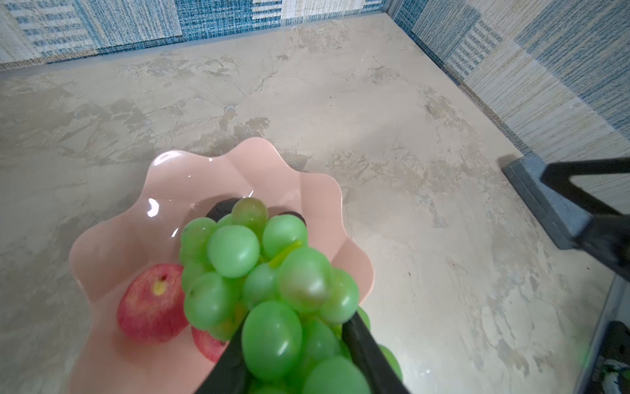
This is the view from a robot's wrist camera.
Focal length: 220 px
- point <332, 161> camera depth: 351 mm.
- point <332, 161> to point <193, 155> dist: 201 mm.
- closer: point <67, 94> or point <149, 24>: Point <67, 94>.
